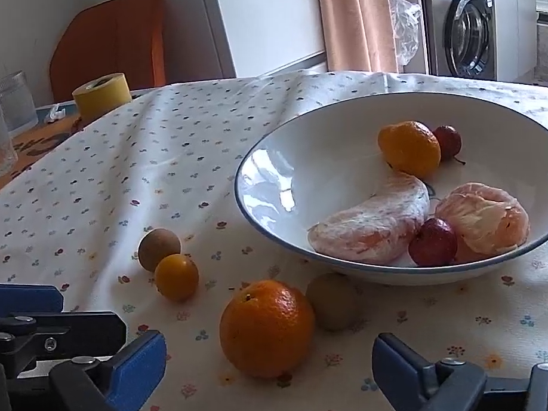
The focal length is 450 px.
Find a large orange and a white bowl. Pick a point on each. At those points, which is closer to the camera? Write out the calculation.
Large orange: pixel (266, 326), depth ~ 17.6 cm
White bowl: pixel (319, 164), depth ~ 31.1 cm
Depths: 17.6 < 31.1
Answer: large orange
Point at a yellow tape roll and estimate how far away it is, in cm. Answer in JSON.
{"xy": [104, 94], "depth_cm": 55.5}
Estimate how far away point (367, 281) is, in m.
0.201
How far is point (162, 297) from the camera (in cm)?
25.0
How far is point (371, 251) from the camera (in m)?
0.212
